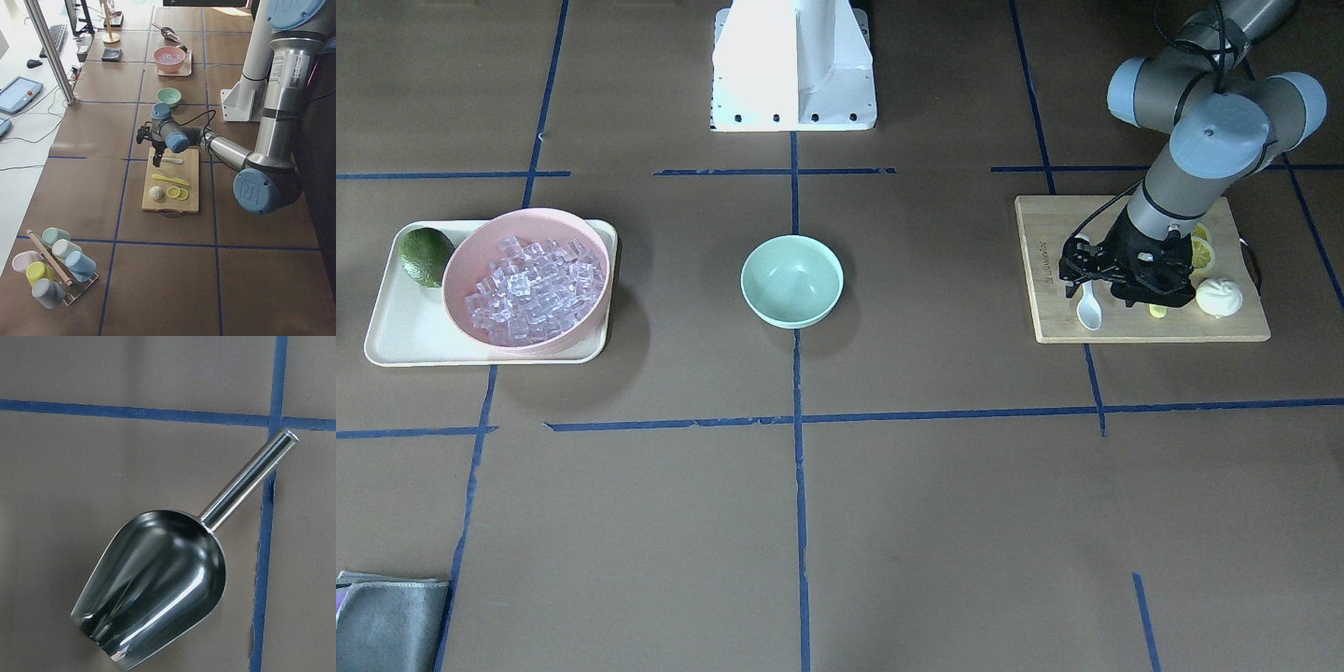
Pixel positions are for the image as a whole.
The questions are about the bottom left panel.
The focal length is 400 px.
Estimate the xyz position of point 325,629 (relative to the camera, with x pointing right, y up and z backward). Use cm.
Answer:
(13.7, -11.0, -34.2)

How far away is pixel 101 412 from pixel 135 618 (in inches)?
7.34

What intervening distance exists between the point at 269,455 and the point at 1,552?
25.5cm

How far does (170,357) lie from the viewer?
0.365 m

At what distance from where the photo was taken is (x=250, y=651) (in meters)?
0.348

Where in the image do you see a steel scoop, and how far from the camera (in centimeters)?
(155, 590), 32.9 centimeters

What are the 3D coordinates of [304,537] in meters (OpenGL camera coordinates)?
(0.119, -0.029, -0.347)

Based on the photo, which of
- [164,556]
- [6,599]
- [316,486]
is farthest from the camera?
[6,599]

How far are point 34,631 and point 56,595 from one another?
1.53 inches

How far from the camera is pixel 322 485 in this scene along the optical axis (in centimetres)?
34.7

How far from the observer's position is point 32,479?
0.373 metres

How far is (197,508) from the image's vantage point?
357 mm

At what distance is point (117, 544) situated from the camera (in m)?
0.327

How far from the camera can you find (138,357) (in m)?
0.368

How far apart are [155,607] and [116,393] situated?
194 mm

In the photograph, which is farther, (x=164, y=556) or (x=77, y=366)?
(x=77, y=366)

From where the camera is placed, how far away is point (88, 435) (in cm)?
37.0

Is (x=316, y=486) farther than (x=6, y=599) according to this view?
No
